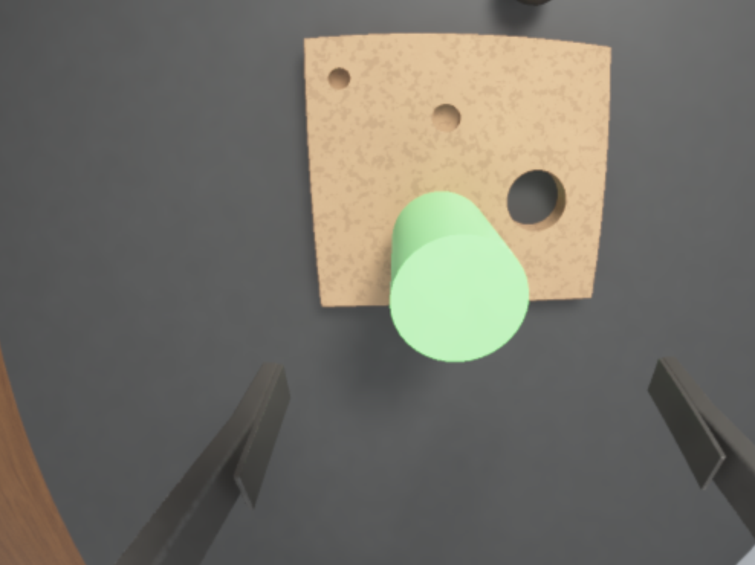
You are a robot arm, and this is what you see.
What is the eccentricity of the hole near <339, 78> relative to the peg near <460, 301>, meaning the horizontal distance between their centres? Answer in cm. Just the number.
8.5
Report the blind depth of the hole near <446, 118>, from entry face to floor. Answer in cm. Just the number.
0.5
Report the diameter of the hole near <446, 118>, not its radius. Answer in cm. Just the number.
1.3
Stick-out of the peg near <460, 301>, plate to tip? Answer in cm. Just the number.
6.9
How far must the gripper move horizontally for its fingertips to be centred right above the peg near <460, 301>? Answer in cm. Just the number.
1.3
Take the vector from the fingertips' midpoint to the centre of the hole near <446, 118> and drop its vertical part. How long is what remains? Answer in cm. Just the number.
6.8
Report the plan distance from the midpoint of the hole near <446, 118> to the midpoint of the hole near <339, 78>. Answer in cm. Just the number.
4.9
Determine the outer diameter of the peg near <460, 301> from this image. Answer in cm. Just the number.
4.4
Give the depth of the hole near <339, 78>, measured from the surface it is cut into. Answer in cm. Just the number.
0.7
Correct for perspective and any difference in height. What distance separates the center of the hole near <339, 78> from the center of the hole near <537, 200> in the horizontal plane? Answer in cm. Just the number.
10.4
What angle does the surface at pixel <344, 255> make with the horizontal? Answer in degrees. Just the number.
0
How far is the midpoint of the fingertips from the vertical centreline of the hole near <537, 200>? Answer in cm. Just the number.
5.3
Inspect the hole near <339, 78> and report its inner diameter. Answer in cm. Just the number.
1.0
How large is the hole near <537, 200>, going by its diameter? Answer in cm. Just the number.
3.0
